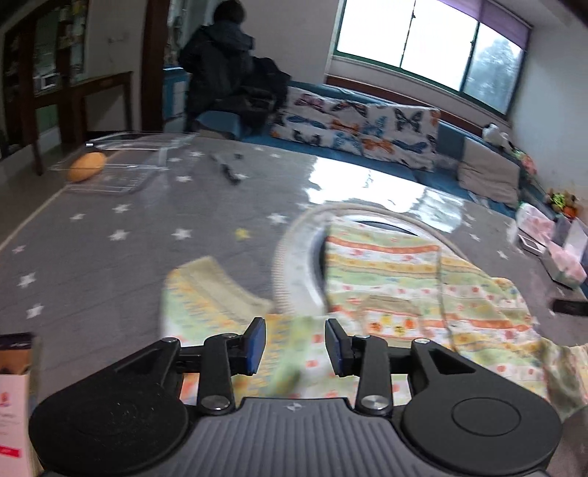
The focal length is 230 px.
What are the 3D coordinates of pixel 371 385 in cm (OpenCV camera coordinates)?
(2.5, 4.5, 5.9)

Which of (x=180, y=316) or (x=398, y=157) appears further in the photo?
(x=398, y=157)

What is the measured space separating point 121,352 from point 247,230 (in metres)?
0.191

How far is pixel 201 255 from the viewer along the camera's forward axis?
0.225 metres

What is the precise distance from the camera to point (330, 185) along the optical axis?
373mm

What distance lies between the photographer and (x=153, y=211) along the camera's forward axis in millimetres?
251

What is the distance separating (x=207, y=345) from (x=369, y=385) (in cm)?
6.3

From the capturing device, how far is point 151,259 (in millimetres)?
206

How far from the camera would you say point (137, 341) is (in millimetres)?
147

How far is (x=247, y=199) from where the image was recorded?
0.301 metres

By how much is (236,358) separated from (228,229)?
0.638 ft

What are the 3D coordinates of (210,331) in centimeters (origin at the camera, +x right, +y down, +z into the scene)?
(-6.9, 7.2, 17.2)

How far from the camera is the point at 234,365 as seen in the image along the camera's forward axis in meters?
0.082

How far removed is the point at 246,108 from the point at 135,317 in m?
0.711

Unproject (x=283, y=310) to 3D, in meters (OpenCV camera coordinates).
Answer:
(-0.008, 0.059, 0.201)

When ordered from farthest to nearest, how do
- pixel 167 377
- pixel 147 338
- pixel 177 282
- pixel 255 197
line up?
pixel 255 197 > pixel 177 282 > pixel 147 338 > pixel 167 377

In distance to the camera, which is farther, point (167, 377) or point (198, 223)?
point (198, 223)

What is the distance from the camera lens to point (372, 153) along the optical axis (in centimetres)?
97.8

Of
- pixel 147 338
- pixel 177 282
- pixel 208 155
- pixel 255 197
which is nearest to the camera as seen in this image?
pixel 147 338

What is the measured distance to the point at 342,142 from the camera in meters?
0.968

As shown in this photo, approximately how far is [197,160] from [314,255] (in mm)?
262

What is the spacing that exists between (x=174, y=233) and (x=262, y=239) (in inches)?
4.10
